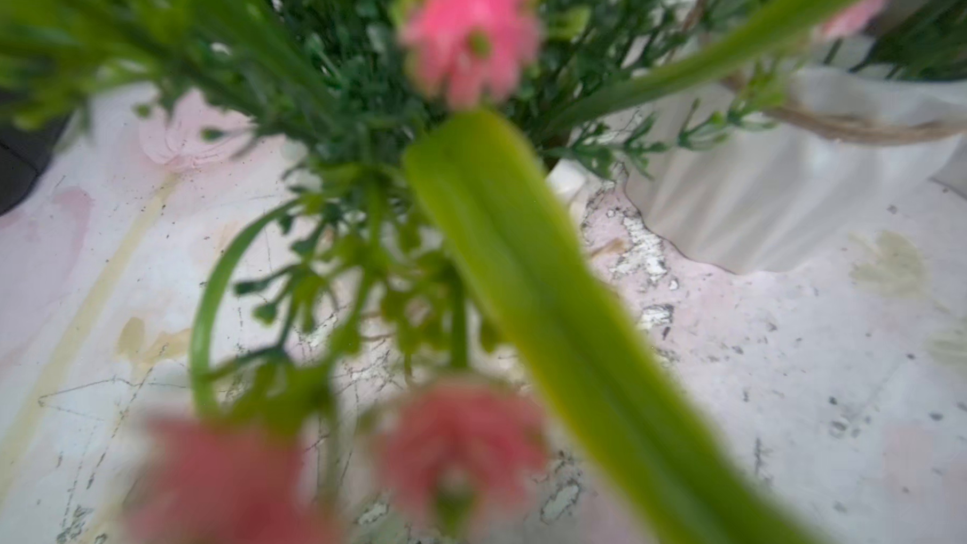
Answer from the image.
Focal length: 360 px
### how to center the jaws on the white pot at x=747, y=203? left or right, up or down, how much
99 millimetres right; 45 millimetres up

### Forward gap along the tool axis between gripper tips and the white pot at x=747, y=203?
Approximately 57 millimetres

